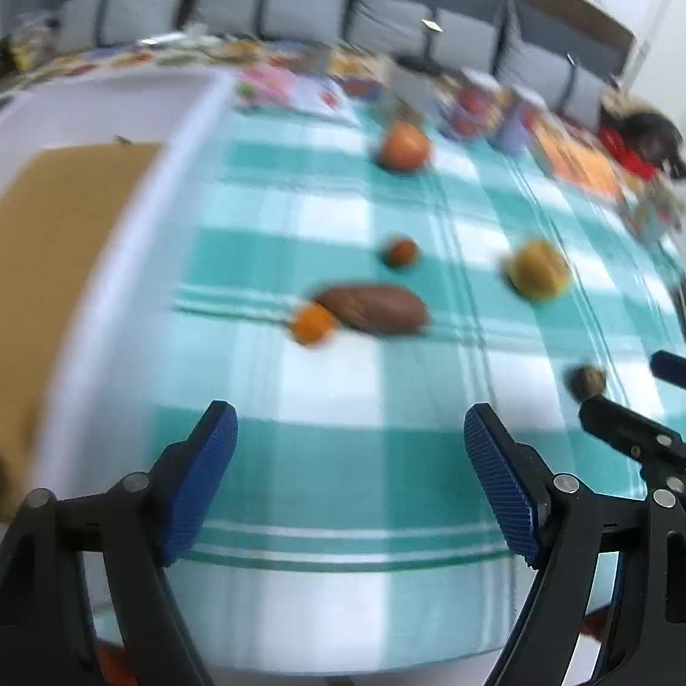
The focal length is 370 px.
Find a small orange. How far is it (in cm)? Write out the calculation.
Location: (314, 322)
Endpoints: (296, 341), (327, 310)
Size in pixels = sqrt((327 - 296)**2 + (341 - 310)**2) = 44 px
Actual size ~ 3.2 cm
Depth = focal length * actual size / size in pixels = 370 * 3.2 / 44 = 26.9 cm
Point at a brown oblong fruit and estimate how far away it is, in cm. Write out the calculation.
Location: (377, 309)
Endpoints: (326, 309), (427, 309)
Size in pixels = 427 - 326 = 101 px
Actual size ~ 7.6 cm
Depth = focal length * actual size / size in pixels = 370 * 7.6 / 101 = 27.8 cm
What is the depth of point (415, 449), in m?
0.241
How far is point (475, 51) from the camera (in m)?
1.071
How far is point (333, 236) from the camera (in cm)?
35.1
